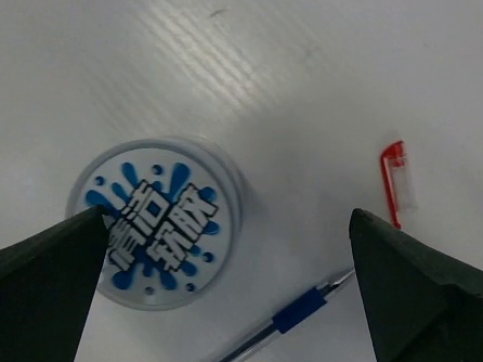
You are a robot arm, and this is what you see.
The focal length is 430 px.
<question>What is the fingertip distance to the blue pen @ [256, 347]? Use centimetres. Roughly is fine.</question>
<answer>Approximately 11 centimetres</answer>
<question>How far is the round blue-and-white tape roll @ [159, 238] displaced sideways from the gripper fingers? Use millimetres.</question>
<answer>Left 24 millimetres</answer>
